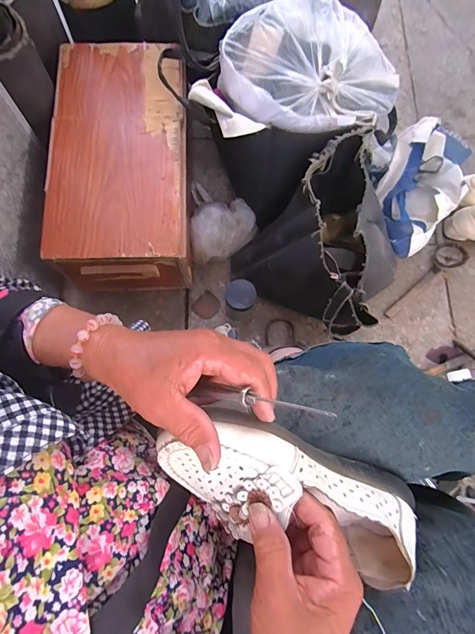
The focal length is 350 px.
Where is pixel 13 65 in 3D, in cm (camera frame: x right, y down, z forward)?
(-38.4, -42.8, 62.1)

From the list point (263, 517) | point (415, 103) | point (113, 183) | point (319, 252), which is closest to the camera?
point (263, 517)

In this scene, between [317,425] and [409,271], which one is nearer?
[317,425]

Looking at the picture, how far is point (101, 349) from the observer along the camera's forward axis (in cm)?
23.8

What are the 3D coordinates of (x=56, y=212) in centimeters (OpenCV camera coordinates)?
(-32.2, -18.4, 62.8)

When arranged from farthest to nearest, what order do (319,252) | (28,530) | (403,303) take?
1. (403,303)
2. (319,252)
3. (28,530)

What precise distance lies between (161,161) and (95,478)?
1.899ft

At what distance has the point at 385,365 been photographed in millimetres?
364

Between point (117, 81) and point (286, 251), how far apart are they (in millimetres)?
474

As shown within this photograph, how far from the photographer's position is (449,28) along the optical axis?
3.320ft

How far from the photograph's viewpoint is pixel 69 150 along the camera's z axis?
676 mm

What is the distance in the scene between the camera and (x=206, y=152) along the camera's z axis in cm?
91.8

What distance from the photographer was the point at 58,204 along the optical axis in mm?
635

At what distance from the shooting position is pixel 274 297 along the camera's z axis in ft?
2.475

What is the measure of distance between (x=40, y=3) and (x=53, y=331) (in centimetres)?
77.9

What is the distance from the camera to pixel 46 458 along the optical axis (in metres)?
0.207

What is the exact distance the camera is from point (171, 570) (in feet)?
0.794

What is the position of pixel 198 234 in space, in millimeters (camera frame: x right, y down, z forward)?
(-80, -168, 736)

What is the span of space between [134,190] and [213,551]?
58.1 centimetres

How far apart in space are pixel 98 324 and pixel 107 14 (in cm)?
91.8

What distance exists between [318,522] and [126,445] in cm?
15.2

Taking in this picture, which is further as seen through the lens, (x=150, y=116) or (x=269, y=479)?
(x=150, y=116)

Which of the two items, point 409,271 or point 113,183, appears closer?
point 113,183
